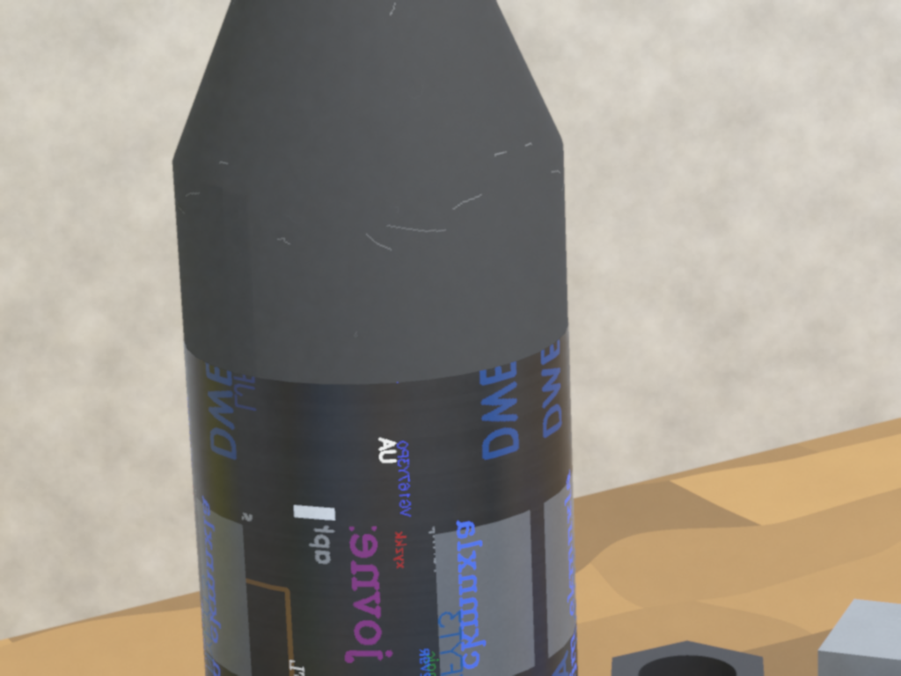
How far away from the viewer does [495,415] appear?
54.2 centimetres

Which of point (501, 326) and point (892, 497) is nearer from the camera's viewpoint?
point (501, 326)

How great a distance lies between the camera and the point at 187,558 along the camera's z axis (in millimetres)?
2913

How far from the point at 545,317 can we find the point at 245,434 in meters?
0.061

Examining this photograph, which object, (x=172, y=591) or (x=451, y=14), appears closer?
(x=451, y=14)

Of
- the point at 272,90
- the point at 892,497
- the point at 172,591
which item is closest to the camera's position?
the point at 272,90

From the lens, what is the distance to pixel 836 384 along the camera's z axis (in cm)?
290.1

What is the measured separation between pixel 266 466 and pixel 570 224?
230.4 cm

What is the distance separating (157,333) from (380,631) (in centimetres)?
231.7

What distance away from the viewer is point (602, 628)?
0.809 m

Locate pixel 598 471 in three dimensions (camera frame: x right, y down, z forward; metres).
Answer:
(0.150, 0.135, 2.912)

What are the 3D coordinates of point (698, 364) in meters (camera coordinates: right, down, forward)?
(0.249, 0.027, 2.887)

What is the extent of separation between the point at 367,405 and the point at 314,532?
0.091ft

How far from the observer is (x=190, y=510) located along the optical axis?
114.12 inches

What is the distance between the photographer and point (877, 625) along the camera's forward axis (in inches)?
28.01

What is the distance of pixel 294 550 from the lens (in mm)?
545

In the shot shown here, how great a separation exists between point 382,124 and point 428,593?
0.090 metres

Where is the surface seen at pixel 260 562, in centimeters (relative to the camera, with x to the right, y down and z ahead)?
(-3.6, 4.3, 55.0)

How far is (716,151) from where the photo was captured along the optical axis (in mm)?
2826

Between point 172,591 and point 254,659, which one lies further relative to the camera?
point 172,591

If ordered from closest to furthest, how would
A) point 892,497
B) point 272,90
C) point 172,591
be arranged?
1. point 272,90
2. point 892,497
3. point 172,591

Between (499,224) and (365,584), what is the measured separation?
73mm

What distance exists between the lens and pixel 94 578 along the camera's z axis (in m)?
2.913
